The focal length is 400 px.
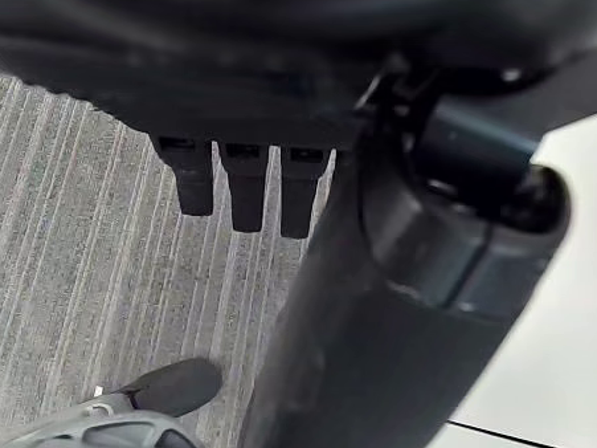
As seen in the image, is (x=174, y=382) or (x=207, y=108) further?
(x=174, y=382)

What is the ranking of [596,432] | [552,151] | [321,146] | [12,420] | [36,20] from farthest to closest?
[12,420] > [552,151] > [596,432] > [321,146] > [36,20]

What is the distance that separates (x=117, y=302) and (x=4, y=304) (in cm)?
14.9

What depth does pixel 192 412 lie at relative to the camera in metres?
0.569

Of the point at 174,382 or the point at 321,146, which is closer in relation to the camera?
the point at 321,146

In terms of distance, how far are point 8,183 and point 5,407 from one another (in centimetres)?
31.5

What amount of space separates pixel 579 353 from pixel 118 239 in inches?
22.67

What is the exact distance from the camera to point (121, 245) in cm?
60.5

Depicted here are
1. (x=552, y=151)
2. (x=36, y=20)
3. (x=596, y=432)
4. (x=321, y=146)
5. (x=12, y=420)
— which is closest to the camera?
(x=36, y=20)

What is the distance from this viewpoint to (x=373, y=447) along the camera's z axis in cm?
6.9

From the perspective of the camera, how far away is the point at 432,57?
52 mm

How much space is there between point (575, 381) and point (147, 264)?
0.533m

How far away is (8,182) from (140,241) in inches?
8.41

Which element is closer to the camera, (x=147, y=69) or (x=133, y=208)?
(x=147, y=69)

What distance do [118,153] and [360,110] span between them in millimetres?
653

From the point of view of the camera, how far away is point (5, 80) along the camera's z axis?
64.9cm

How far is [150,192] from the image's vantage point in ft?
2.064

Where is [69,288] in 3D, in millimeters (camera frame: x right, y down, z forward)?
(-328, 92, 583)

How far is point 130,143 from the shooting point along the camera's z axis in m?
0.645

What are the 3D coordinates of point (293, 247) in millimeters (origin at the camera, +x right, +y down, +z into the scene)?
(-9, 37, 639)

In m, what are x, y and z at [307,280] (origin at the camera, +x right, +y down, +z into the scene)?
(0.002, 0.009, 0.066)

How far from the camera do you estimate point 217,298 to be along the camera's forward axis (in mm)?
606

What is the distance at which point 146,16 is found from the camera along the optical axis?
4.9 cm
